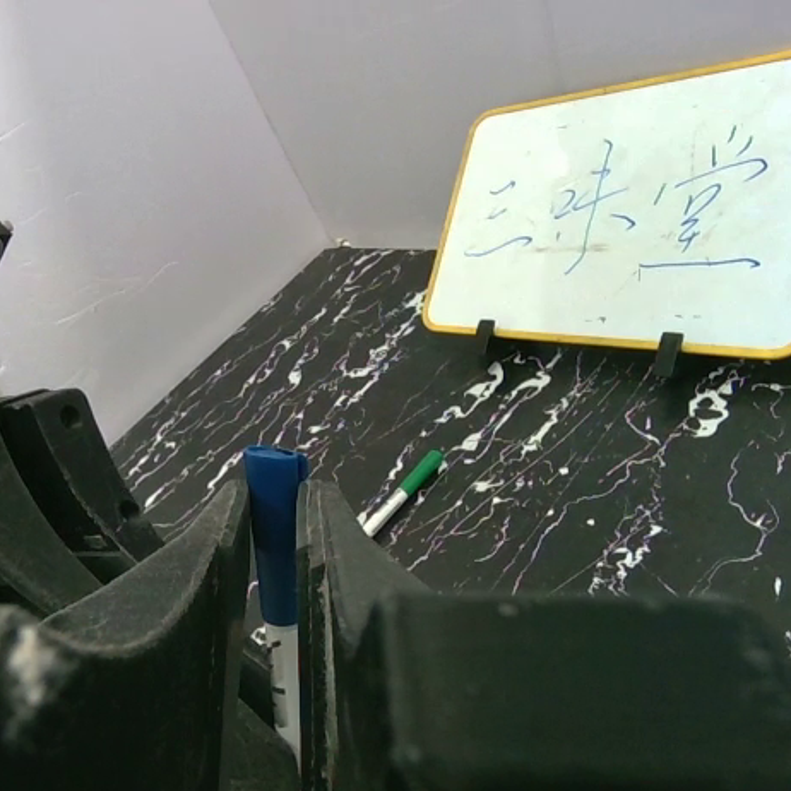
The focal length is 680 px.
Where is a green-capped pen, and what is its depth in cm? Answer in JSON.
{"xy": [432, 461], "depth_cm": 50.4}
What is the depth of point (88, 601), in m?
0.08
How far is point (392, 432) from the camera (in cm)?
56.6
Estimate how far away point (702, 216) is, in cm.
46.2
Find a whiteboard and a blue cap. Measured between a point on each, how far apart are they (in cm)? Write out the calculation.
Whiteboard: at (632, 213), depth ≈ 49.7 cm
Blue cap: at (274, 471), depth ≈ 14.3 cm
Gap across the image ≈ 29.5 cm
Depth gap = 49.7 − 14.3 = 35.4 cm
Total distance = √(gap across the image² + depth gap²) = √(29.5² + 35.4²) = 46.1 cm
